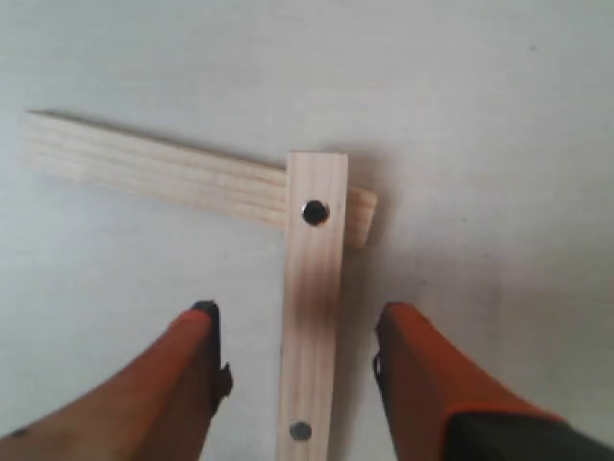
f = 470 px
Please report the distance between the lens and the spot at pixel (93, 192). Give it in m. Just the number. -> 0.147
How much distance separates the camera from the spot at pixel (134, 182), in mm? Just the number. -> 142
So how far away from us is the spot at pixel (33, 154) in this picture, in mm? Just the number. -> 141
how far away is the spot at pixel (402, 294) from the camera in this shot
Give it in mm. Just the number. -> 150
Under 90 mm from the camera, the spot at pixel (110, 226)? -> No
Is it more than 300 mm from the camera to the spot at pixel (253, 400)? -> No
